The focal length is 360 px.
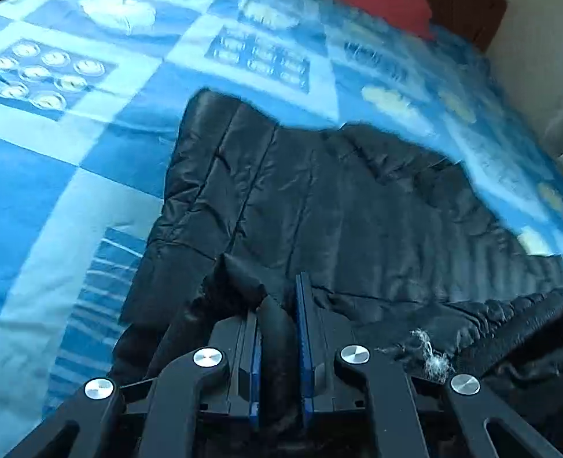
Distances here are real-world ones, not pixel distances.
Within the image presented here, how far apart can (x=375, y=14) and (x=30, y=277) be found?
1.199 meters

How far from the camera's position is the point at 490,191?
20.15 inches

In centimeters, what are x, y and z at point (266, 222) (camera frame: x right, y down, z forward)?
(-1.0, -0.4, 23.6)

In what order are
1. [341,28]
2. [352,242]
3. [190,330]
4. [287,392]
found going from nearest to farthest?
[287,392] → [190,330] → [352,242] → [341,28]

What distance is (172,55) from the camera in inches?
15.76

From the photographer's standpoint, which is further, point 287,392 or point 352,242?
point 352,242

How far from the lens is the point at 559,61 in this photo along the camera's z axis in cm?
90.1

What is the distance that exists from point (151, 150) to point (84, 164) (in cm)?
6.2

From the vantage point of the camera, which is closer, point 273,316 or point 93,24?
point 273,316

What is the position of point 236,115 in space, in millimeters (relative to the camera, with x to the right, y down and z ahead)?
(-37, -92, 277)

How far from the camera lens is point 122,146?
0.276 meters

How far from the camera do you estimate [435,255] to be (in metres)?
0.310

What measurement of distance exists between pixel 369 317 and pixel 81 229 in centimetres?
20.3

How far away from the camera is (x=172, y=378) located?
0.231 feet

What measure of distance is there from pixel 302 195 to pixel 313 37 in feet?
1.653

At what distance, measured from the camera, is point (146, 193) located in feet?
0.848

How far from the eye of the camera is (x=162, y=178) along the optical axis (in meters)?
0.273

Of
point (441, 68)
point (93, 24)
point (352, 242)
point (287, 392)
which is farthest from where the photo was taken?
point (441, 68)

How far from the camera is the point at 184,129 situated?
0.842ft

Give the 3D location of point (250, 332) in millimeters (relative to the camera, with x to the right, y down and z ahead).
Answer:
(-8, 28, 93)

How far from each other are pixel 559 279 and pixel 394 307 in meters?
0.339

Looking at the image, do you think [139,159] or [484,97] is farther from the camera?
[484,97]

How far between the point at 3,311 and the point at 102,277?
7.2 centimetres
